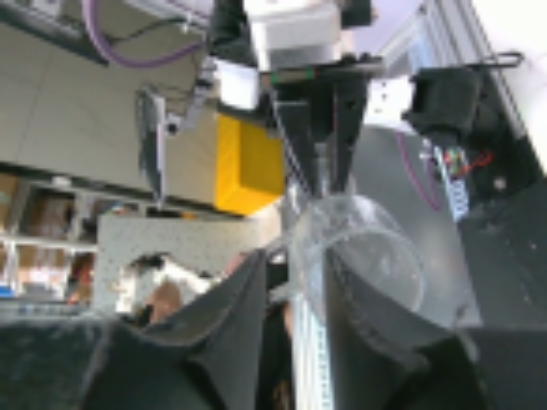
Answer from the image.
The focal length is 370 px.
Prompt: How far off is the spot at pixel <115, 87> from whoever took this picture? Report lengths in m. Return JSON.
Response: {"result_m": 2.74}

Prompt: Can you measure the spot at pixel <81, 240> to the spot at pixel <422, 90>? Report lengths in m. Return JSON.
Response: {"result_m": 2.49}

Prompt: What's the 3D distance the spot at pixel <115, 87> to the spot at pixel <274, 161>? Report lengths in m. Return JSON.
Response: {"result_m": 1.27}

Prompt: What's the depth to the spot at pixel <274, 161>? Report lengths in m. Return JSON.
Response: {"result_m": 2.69}

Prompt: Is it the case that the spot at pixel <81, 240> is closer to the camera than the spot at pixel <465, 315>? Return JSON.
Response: {"result": false}

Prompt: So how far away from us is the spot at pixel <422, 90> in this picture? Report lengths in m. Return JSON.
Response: {"result_m": 0.42}

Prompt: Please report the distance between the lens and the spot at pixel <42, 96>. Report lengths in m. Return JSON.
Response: {"result_m": 2.48}

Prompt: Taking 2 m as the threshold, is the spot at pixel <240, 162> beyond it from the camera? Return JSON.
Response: {"result": true}

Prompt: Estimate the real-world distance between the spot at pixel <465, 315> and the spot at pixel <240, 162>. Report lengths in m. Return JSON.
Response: {"result_m": 2.20}

